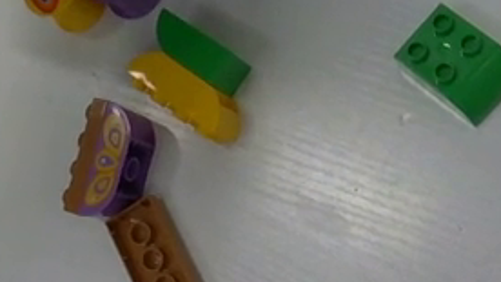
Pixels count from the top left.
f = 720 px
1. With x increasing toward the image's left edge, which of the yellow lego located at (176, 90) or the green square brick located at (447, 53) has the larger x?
the yellow lego
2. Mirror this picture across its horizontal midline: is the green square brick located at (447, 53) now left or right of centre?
right
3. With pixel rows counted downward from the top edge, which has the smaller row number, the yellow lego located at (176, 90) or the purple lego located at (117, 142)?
the yellow lego
